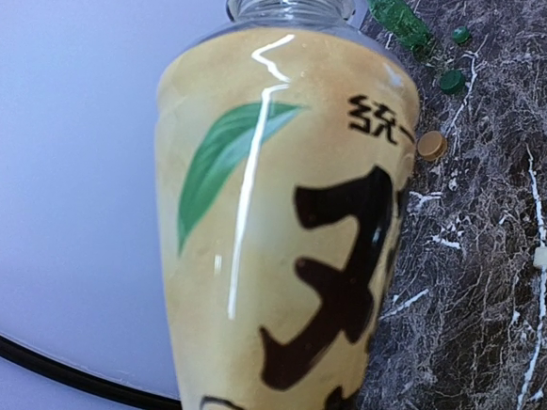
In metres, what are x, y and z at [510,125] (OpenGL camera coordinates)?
(0.265, 0.088, -0.286)

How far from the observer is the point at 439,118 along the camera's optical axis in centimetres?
39.0

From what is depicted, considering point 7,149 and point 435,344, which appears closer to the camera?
point 435,344

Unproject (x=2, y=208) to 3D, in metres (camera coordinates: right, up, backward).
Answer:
(-0.487, -0.006, -0.438)

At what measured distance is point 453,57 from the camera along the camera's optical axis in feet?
1.340

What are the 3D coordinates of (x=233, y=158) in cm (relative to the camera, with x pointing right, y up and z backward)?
(-0.7, 0.8, -5.6)

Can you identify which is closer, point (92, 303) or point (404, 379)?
point (404, 379)

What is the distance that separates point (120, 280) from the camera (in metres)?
0.545

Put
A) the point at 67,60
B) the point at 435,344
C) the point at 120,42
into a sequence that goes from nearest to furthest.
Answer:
the point at 435,344 < the point at 67,60 < the point at 120,42

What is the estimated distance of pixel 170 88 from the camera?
64 millimetres

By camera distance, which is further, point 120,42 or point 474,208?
point 120,42

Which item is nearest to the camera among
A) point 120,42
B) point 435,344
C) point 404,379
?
point 404,379

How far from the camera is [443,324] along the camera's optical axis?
0.865 ft

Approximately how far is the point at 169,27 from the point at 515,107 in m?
0.620

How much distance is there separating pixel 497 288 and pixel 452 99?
267 millimetres

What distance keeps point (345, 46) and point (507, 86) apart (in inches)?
15.11

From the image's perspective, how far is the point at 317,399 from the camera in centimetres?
5.7

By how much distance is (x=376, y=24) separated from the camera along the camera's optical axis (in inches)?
26.69

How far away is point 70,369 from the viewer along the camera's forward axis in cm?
48.2

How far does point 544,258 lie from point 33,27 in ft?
2.735

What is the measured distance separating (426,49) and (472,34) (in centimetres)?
9.7

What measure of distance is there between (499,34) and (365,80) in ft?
1.539

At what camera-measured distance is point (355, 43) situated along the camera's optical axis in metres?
0.060
